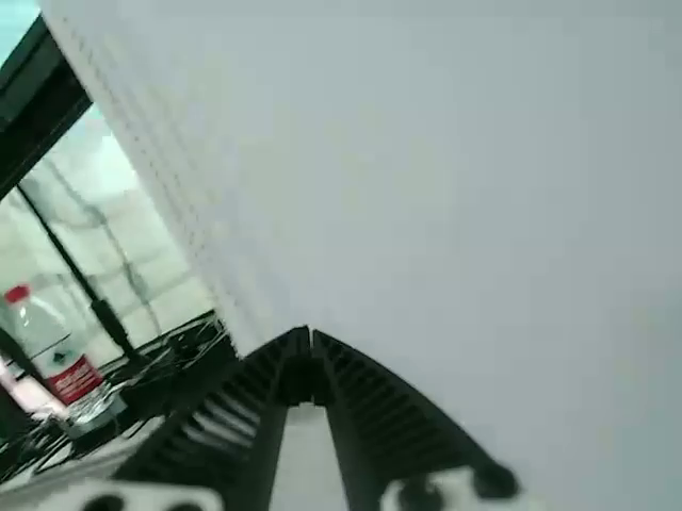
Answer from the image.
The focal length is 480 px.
How much distance separates the camera from the plastic bottle at (54, 351)?
Options: 739 millimeters | 390 millimeters | 205 millimeters | 108 millimeters
-> 739 millimeters
How much more distant from the viewpoint is pixel (442, 215) than pixel (571, 96)?
Options: 80 millimeters | 56 millimeters | 115 millimeters | 164 millimeters
-> 56 millimeters
Does pixel (239, 419) sit beyond the 190 millimeters mark from the camera?
Options: Yes | No
-> No
So how far away from us is pixel (408, 29) in this picture?
Options: 385 millimeters | 178 millimeters
-> 385 millimeters
Pixel (542, 85) vs pixel (131, 491): is the first one nearer the camera?
Options: No | Yes
-> No
Guess how far pixel (574, 199) is from the lens.
Options: 372 millimeters | 861 millimeters | 566 millimeters
-> 372 millimeters
